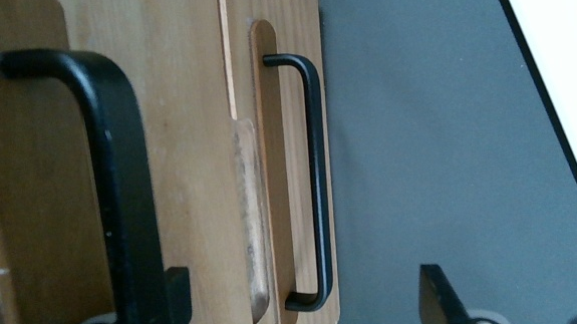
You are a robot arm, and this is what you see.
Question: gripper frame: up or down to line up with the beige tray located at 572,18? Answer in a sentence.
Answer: For pointing at the beige tray located at 572,18, the required vertical shift in the gripper frame is up.

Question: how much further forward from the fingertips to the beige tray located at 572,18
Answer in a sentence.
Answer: In the pointing direction, the distance still to close between the jaws and the beige tray located at 572,18 is 15.7cm.

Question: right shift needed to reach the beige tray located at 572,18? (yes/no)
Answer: yes

